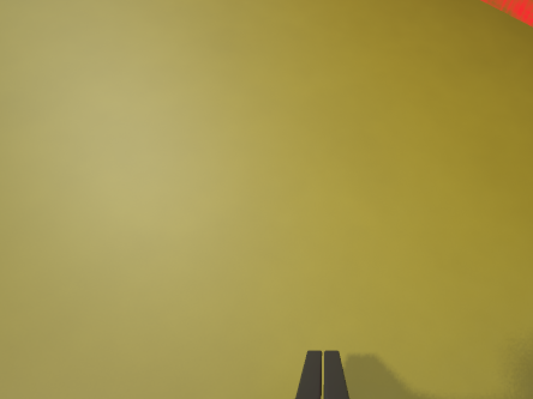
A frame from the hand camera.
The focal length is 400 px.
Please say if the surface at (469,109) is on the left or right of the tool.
Should be right.
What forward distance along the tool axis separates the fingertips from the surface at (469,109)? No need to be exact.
Something like 16 cm.
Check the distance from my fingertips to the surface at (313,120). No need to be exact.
Roughly 17 cm.
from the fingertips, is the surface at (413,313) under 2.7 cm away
No
